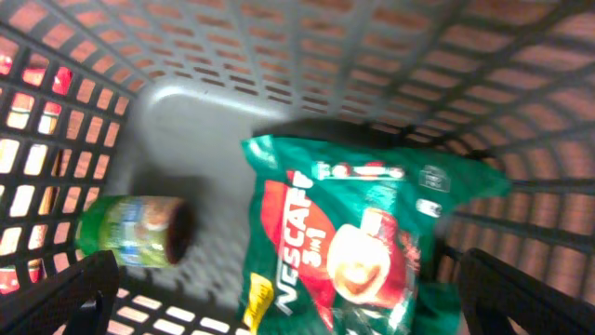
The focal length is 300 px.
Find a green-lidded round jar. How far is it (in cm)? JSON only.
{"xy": [139, 227], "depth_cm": 27.3}
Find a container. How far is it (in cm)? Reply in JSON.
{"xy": [457, 77], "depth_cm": 17.8}
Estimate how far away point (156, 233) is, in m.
0.27
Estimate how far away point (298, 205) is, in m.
0.27
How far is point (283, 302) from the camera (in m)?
0.28
